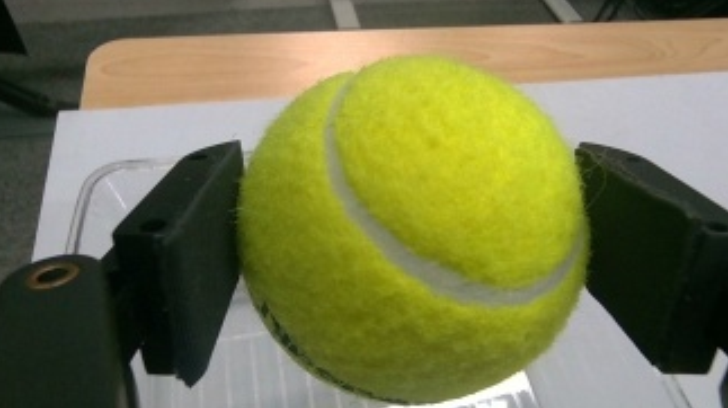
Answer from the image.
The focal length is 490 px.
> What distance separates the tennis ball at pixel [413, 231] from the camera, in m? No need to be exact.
about 0.06 m
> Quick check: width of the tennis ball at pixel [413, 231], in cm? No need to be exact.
about 6 cm
